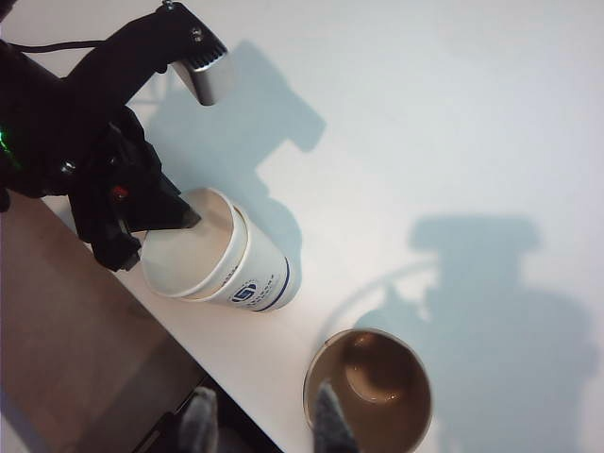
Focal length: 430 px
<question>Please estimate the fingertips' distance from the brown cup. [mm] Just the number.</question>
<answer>255</answer>
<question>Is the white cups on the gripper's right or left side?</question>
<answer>left</answer>
